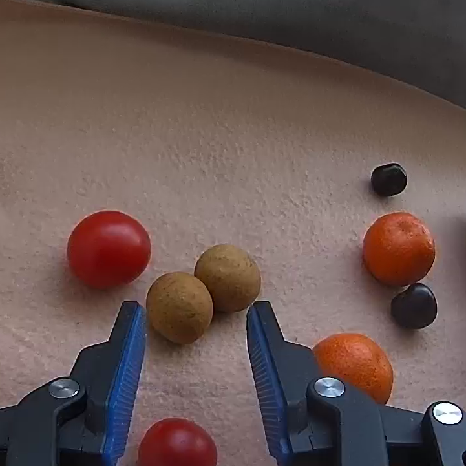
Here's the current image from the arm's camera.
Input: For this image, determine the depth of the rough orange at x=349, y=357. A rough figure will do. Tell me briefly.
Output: About 0.13 m from the camera.
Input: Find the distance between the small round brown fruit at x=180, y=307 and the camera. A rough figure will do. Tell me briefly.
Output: Its depth is about 0.14 m.
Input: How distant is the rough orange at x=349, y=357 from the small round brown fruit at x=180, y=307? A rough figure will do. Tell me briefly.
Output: Close to 0.06 m.
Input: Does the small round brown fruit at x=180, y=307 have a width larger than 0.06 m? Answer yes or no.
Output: no
